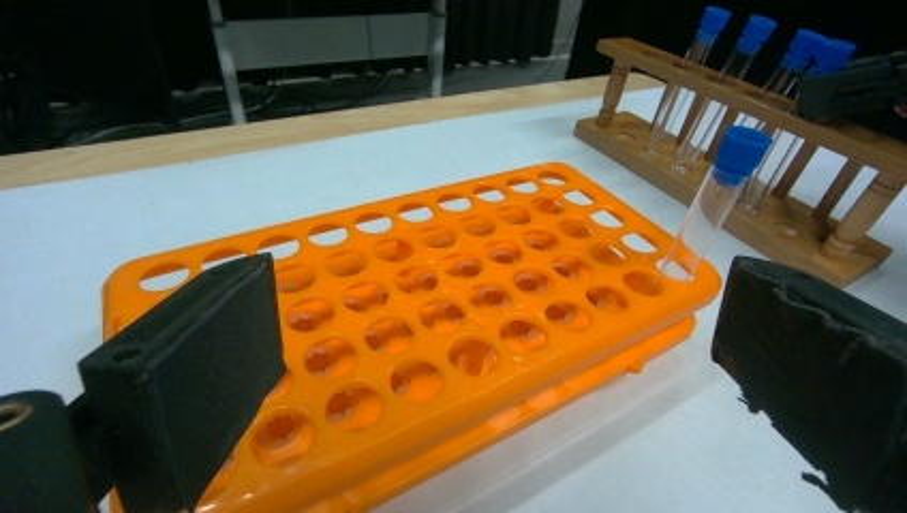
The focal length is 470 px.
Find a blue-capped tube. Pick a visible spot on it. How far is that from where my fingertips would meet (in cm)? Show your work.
Where the fingertips would meet: at (492, 288), depth: about 11.4 cm
Blue-capped tube: at (745, 144), depth: about 16.7 cm
Forward = object depth - fingertip depth = 16.7 - 11.4 = 5.3 cm
Right of the fingertips: about 9.6 cm
Down from the fingertips: about -4.9 cm
Total distance = sqrt(forward^2 + right^2 + down^2) = sqrt(5.3^2 + 9.6^2 + (-4.9)^2) = 12.0 cm
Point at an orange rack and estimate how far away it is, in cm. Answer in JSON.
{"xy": [478, 298], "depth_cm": 19.5}
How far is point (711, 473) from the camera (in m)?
0.19
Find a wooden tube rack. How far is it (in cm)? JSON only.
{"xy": [822, 244], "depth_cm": 30.3}
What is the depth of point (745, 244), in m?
0.32
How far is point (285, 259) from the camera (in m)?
0.20
